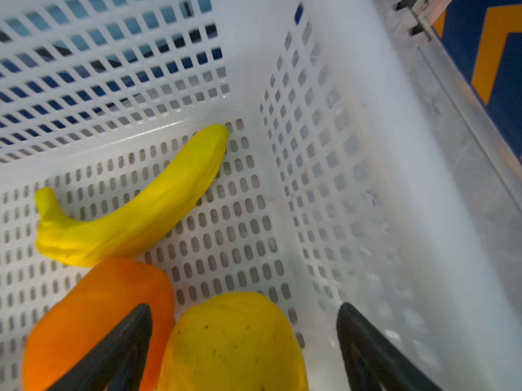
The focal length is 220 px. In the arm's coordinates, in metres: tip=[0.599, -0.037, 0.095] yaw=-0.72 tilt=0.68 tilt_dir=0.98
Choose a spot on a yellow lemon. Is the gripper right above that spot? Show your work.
Yellow lemon: pixel (232, 338)
Spot straight below the gripper: (242, 309)
Offset right in the image ~ -0.004 m
Offset up in the image ~ -0.009 m
Image right, in the arm's axes = (cos(yaw), sin(yaw)) = (cos(-0.72), sin(-0.72)) = (0.752, -0.659)
Image up, in the arm's axes = (-sin(yaw), cos(yaw)) = (0.659, 0.752)
Move = offset right * image right + offset up * image up = -0.004 * (0.752, -0.659) + (-0.009) * (0.659, 0.752) = (-0.009, -0.004) m
Goal = tip + move = (0.599, -0.037) + (-0.009, -0.004) = (0.590, -0.041) m
Length of the move = sqrt((-0.009)**2 + (-0.004)**2) = 0.010 m
Lined up (within 0.02 m)? 0.010 < 0.02, so yes
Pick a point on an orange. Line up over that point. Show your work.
Orange: pixel (96, 315)
Spot straight below the gripper: (242, 309)
Offset right in the image ~ -0.069 m
Offset up in the image ~ -0.003 m
Image right, in the arm's axes = (cos(yaw), sin(yaw)) = (cos(-0.72), sin(-0.72)) = (0.752, -0.659)
Image up, in the arm's axes = (-sin(yaw), cos(yaw)) = (0.659, 0.752)
Move = offset right * image right + offset up * image up = -0.069 * (0.752, -0.659) + (-0.003) * (0.659, 0.752) = (-0.054, 0.043) m
Goal = tip + move = (0.599, -0.037) + (-0.054, 0.043) = (0.545, 0.006) m
Length of the move = sqrt((-0.054)**2 + 0.043**2) = 0.069 m
Lined up already (within 0.02 m)? 0.069 >= 0.02, so no
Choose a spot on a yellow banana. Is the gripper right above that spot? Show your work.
Yellow banana: pixel (134, 209)
Spot straight below the gripper: (242, 309)
Offset right in the image ~ -0.074 m
Offset up in the image ~ 0.048 m
Image right, in the arm's axes = (cos(yaw), sin(yaw)) = (cos(-0.72), sin(-0.72)) = (0.752, -0.659)
Image up, in the arm's axes = (-sin(yaw), cos(yaw)) = (0.659, 0.752)
Move = offset right * image right + offset up * image up = -0.074 * (0.752, -0.659) + 0.048 * (0.659, 0.752) = (-0.024, 0.085) m
Goal = tip + move = (0.599, -0.037) + (-0.024, 0.085) = (0.575, 0.048) m
Length of the move = sqrt((-0.024)**2 + 0.085**2) = 0.088 m
Lined up (within 0.02 m)? 0.088 >= 0.02, so no
